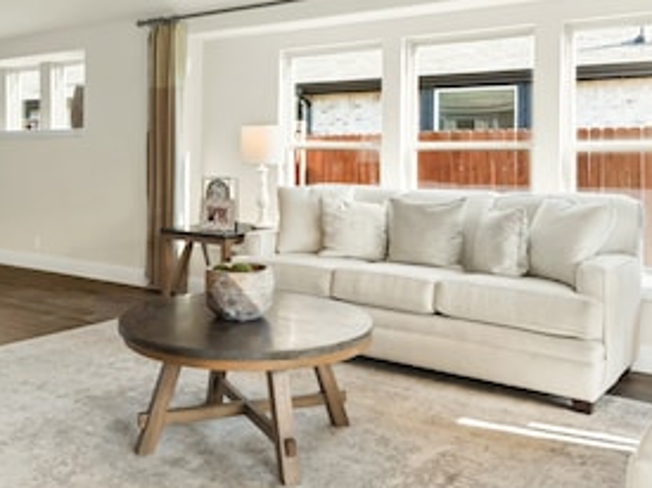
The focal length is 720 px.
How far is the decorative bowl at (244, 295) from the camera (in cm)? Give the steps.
Opposite edges: (205, 289), (275, 289)
Physical size ≈ 27.7 cm
Size in the image = 275 − 205 = 70 px
Depth = focal length × physical size / size in the image = 720 × 27.7 / 70 = 284.9 cm
